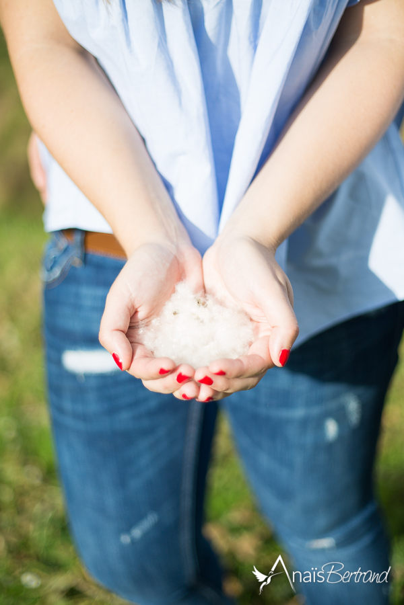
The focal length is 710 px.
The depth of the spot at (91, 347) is 0.691 metres.
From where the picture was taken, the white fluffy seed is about 0.615 metres away.
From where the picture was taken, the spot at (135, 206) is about 0.582 metres away.
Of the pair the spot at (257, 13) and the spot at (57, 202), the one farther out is the spot at (57, 202).
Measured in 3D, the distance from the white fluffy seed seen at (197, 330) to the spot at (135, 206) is 0.121 metres.
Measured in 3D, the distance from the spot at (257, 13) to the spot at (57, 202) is 0.256 metres.
